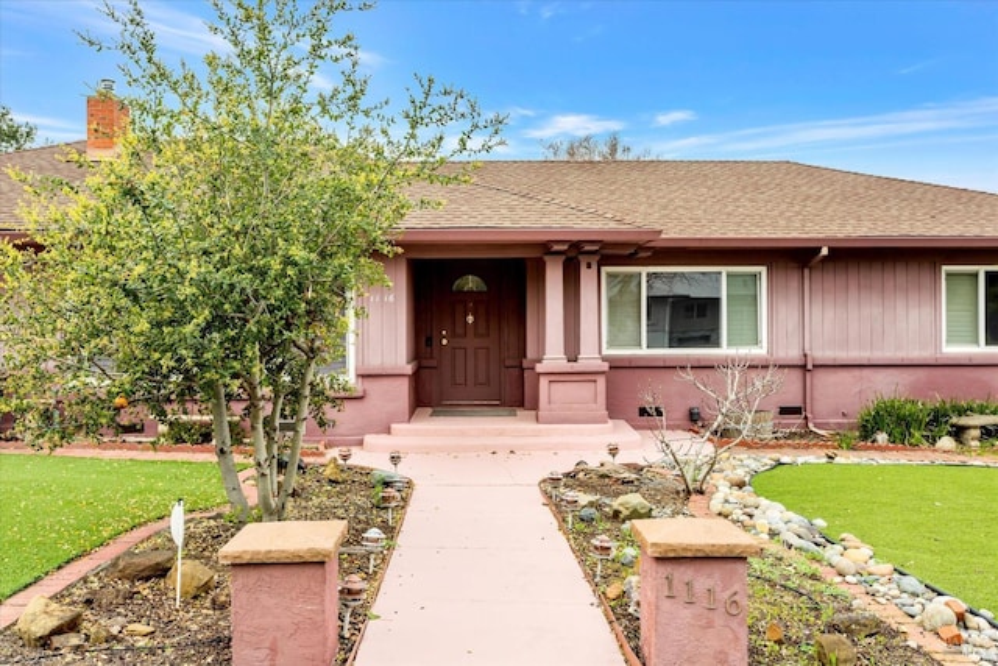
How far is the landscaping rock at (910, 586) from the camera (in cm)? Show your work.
Endpoints: (893, 580), (927, 591)
True size ≈ 22.0 cm
Apparent size = √((927 - 893)² + (591 - 580)²) = 36 px
Focal length ≈ 670 px
Depth = focal length · true size / apparent size = 670 · 22.0 / 36 = 409.4 cm
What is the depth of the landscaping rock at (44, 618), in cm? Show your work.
Endpoints: (19, 637), (80, 609)
True size ≈ 33.9 cm
Apparent size = √((80 - 19)² + (637 - 609)²) = 67 px
Depth = focal length · true size / apparent size = 670 · 33.9 / 67 = 339.0 cm
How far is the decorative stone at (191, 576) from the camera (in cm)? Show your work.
Endpoints: (165, 579), (215, 579)
True size ≈ 28.8 cm
Apparent size = 215 - 165 = 50 px
Depth = focal length · true size / apparent size = 670 · 28.8 / 50 = 385.9 cm
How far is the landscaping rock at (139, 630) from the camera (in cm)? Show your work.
Endpoints: (124, 629), (155, 630)
True size ≈ 15.9 cm
Apparent size = √((155 - 124)² + (630 - 629)²) = 31 px
Depth = focal length · true size / apparent size = 670 · 15.9 / 31 = 343.6 cm
